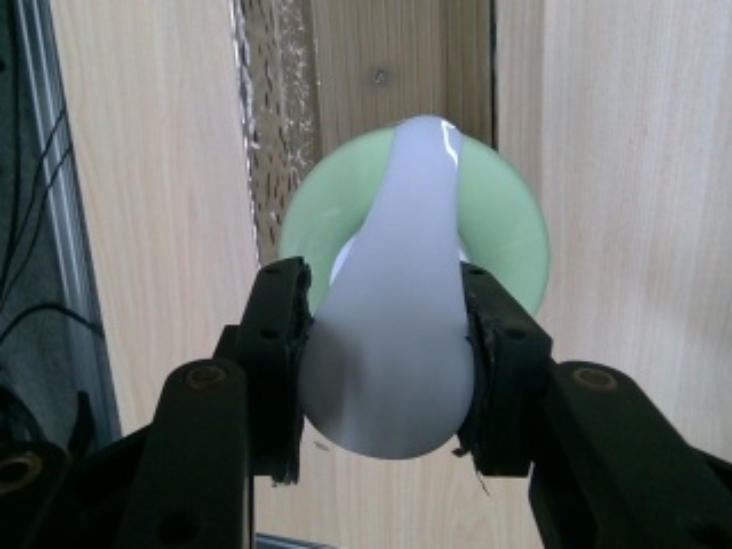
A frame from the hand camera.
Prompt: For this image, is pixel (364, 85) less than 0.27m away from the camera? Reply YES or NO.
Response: NO

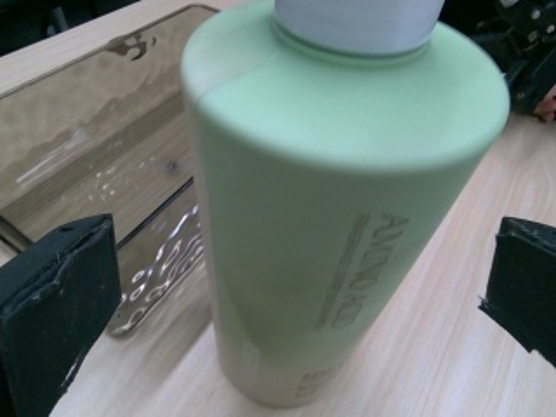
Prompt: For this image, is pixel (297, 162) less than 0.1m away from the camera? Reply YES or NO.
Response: YES

